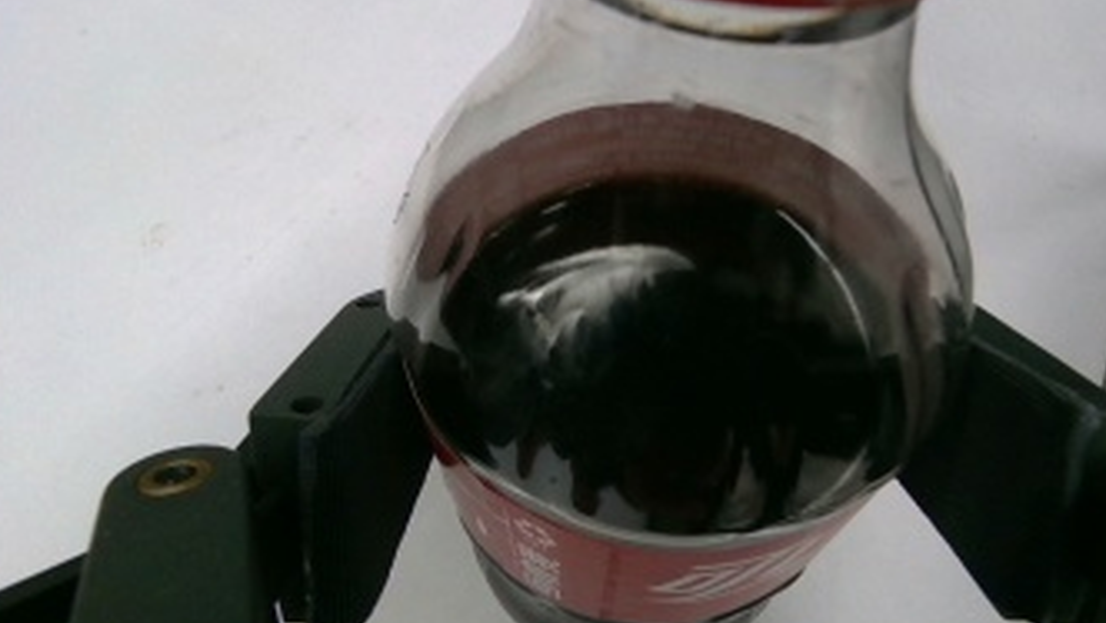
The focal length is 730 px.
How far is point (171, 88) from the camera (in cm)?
27.0
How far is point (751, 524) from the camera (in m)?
0.072
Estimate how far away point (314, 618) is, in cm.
7.7
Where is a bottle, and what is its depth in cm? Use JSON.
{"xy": [677, 284], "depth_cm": 6.7}
